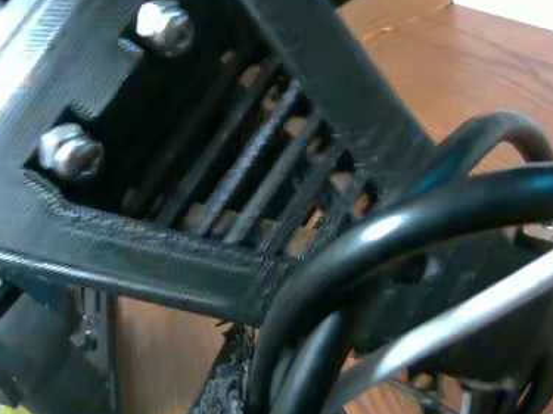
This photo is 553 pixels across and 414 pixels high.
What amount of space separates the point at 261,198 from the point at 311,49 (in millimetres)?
22

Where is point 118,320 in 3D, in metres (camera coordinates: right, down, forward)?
(-0.180, 0.129, 0.539)

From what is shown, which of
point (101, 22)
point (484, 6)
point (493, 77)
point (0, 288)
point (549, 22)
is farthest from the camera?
point (484, 6)

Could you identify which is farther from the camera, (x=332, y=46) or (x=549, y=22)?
(x=549, y=22)

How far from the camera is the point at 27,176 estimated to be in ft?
0.192

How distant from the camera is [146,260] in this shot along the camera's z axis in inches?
2.39

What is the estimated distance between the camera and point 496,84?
2.225ft

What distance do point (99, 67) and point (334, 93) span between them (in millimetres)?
31

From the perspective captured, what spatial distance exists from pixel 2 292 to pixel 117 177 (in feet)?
1.110

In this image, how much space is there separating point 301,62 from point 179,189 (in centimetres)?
2.5

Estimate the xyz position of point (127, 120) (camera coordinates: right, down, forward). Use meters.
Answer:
(-0.020, -0.012, 0.064)

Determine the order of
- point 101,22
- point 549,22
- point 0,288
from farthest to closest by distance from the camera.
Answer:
point 549,22, point 0,288, point 101,22

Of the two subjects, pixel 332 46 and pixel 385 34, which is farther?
pixel 385 34

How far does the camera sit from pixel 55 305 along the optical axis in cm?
36.2

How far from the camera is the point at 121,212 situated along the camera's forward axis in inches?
2.68

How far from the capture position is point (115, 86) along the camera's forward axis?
0.061 m

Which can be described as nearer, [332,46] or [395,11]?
[332,46]

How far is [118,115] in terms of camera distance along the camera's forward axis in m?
0.063

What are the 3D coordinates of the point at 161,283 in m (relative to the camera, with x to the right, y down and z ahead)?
(-0.015, 0.010, 0.061)

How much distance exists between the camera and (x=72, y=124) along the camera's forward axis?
0.199ft

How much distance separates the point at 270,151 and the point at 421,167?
2.1 cm

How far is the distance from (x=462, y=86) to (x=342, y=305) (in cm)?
71.6

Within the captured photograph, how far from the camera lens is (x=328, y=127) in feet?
0.216
